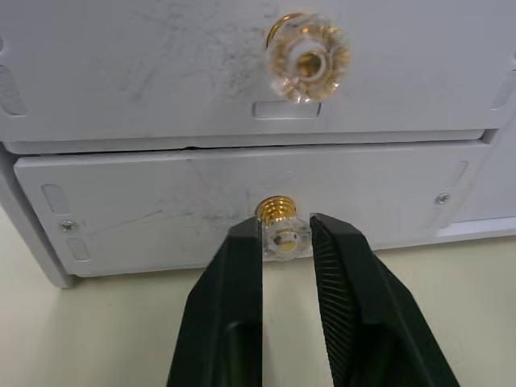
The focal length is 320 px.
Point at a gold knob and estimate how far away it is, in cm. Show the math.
Pixel: (307, 48)
Edge pixels: (267, 58), (348, 58)
Size in pixels = 348 - 267 = 81 px
True size: about 1.9 cm
Distance from the camera = focal length * true size / size in pixels = 320 * 1.9 / 81 = 7.5 cm
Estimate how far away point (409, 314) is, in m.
0.060
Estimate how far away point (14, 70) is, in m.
0.071
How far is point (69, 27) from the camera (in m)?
0.067
